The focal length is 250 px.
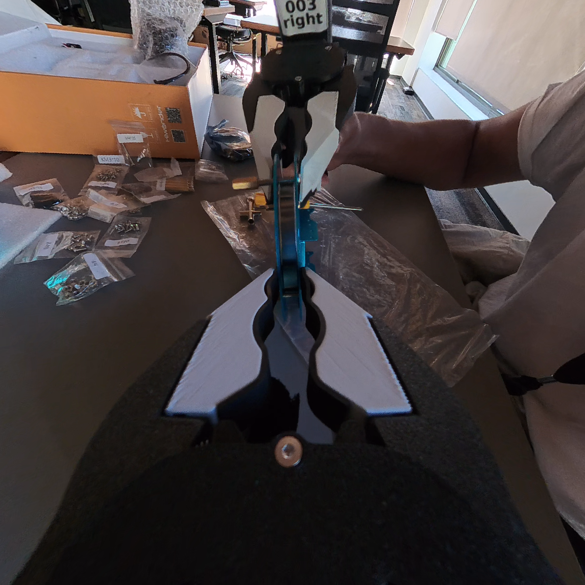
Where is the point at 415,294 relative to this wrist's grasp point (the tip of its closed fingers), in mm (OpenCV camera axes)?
(127, 17, 101)

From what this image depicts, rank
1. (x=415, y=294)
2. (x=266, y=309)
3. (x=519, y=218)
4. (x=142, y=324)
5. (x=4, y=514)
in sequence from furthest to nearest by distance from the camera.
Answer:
(x=519, y=218)
(x=415, y=294)
(x=142, y=324)
(x=4, y=514)
(x=266, y=309)

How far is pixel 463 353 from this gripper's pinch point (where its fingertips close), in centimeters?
17.7

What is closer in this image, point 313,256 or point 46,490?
point 46,490

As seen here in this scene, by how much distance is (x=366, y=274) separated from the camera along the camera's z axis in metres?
0.264

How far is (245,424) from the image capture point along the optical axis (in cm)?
7.3

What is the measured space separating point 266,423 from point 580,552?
34.6cm

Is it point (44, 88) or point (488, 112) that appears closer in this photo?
point (44, 88)

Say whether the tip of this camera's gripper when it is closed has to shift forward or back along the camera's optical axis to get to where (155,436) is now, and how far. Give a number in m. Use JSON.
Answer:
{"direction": "back", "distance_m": 0.095}

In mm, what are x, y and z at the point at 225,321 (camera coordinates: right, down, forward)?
(-25, 11, 92)

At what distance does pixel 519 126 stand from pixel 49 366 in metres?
0.523

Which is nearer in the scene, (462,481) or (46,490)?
(462,481)

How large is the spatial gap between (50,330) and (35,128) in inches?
11.98

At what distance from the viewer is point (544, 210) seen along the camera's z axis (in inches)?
60.15

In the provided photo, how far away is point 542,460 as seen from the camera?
0.233 metres

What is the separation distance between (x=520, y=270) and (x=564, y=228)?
65mm

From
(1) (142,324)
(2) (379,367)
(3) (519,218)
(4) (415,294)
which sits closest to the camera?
(2) (379,367)

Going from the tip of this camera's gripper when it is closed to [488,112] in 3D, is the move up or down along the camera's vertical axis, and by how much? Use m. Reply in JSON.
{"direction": "up", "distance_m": 1.774}

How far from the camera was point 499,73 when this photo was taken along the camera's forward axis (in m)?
2.356

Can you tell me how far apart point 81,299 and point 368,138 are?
37.3 cm

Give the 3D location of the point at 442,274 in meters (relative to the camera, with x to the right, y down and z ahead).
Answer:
(0.169, -0.020, 0.277)

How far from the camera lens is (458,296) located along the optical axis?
10.22 inches

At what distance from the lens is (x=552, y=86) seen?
0.272 m

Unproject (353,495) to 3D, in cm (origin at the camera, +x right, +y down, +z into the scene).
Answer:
(1.1, 3.7, 4.5)

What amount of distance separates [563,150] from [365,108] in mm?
2085

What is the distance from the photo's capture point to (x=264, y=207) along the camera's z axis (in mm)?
311

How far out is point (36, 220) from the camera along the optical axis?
0.249m
